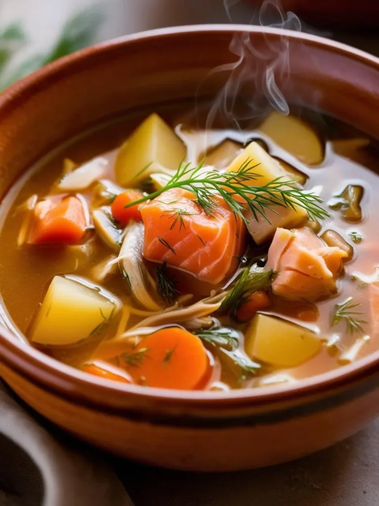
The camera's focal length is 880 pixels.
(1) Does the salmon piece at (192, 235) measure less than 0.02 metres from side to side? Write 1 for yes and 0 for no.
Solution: 0
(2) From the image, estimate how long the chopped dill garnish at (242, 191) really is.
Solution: around 0.072 metres
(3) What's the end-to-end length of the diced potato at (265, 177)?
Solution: around 0.034 metres
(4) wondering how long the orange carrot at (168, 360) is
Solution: around 0.030 metres
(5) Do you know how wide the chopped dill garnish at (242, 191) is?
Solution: around 0.022 metres
